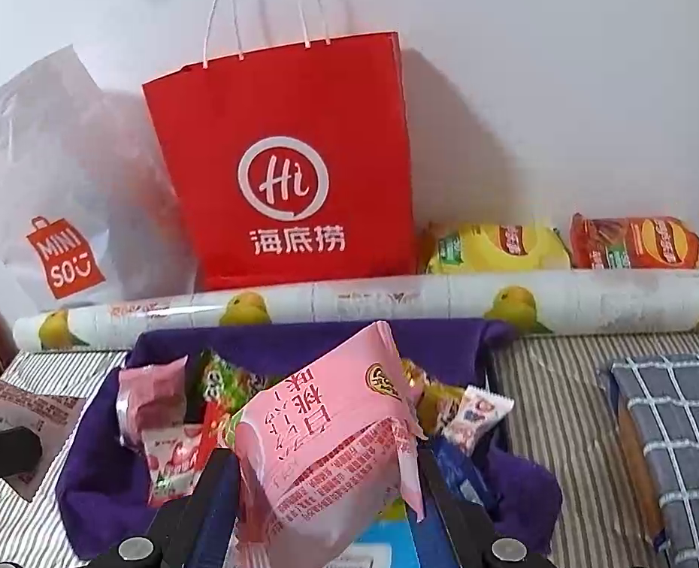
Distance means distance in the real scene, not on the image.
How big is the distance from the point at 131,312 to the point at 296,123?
25.5 cm

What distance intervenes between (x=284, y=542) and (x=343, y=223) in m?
0.348

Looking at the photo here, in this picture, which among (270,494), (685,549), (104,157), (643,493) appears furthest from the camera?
(104,157)

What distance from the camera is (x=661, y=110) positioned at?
0.431 meters

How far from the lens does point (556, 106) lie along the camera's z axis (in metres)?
0.457

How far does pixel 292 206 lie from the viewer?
0.431 m

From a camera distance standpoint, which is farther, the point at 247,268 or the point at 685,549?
the point at 247,268

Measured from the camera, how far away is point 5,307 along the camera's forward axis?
0.704m

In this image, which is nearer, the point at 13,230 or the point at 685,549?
the point at 685,549

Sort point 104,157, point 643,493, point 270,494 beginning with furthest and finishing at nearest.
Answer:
point 104,157, point 643,493, point 270,494

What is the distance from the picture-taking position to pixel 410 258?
1.493 feet

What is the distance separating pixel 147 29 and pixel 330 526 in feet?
1.756

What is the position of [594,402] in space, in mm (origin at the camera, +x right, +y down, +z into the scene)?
(215, 96, 353)

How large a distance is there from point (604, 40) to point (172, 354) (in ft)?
1.883

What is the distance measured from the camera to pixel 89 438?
325mm

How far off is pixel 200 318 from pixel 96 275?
13.9cm

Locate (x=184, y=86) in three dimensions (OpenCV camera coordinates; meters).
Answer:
(-0.143, -0.181, 0.370)

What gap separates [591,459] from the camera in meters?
0.306

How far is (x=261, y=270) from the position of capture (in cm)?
47.9

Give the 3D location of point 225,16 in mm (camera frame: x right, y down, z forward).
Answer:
(-127, -296, 431)

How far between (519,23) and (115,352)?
0.579 metres

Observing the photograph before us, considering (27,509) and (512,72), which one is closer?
(27,509)

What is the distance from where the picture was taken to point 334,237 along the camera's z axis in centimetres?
44.4
